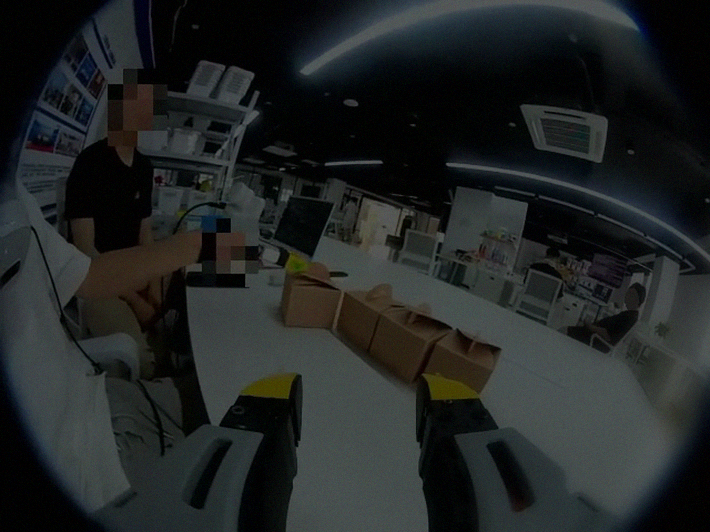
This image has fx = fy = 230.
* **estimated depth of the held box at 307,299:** 16.1 inches
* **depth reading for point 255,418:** 2.6 inches
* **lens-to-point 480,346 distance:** 12.4 inches
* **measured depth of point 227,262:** 14.2 inches
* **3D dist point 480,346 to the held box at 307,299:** 12.0 inches
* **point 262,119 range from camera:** 147.5 inches
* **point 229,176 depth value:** 69.8 inches
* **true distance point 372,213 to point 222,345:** 201.9 inches
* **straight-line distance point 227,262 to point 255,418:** 14.0 inches
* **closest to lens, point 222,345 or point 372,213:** point 222,345
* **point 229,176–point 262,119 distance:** 120.2 inches
